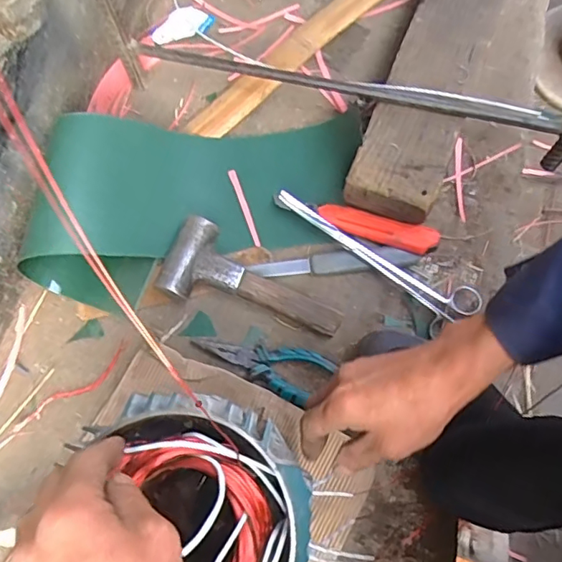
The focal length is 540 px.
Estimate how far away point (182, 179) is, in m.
0.532
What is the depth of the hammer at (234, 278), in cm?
57.3
